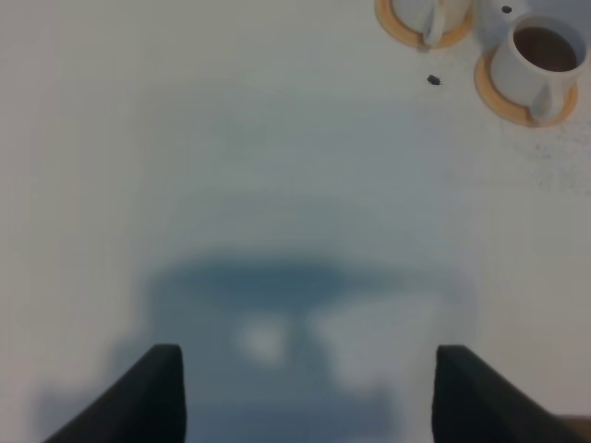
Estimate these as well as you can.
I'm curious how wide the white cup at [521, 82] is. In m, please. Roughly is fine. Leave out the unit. 0.05
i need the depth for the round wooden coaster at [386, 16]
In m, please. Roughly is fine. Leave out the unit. 0.43
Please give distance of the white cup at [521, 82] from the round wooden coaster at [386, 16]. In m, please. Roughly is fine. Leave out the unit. 0.11
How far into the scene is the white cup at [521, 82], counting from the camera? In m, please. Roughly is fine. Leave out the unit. 0.39
